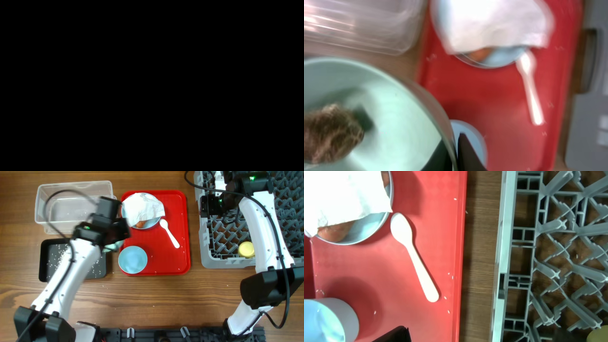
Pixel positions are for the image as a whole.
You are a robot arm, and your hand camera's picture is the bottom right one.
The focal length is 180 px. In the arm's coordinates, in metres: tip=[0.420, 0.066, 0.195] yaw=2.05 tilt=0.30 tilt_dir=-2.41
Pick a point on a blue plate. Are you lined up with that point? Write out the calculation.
Blue plate: at (357, 231)
Where the gripper would land: (489, 273)
Error right in the picture ≈ -0.223 m
Error up in the picture ≈ 0.067 m
Picture right, in the arm's axes = (cos(yaw), sin(yaw)) = (cos(2.05), sin(2.05)) = (-0.461, 0.887)
Picture up, in the arm's axes = (-sin(yaw), cos(yaw)) = (-0.887, -0.461)
Move = error right * picture right + error up * picture up = -0.223 * (-0.461, 0.887) + 0.067 * (-0.887, -0.461) = (0.043, -0.229) m
Goal = tip + move = (0.420, 0.066) + (0.043, -0.229) = (0.463, -0.163) m
Distance to move = sqrt(0.043^2 + (-0.229)^2) = 0.233 m
Lined up (within 0.02 m)? 0.233 >= 0.02, so no
